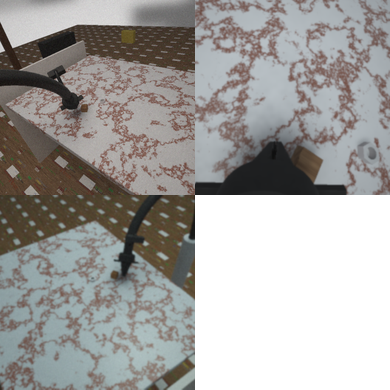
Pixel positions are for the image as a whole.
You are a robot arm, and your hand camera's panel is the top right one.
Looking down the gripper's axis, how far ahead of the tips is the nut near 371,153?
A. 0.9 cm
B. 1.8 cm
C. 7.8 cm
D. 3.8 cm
D

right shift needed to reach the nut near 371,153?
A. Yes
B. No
A

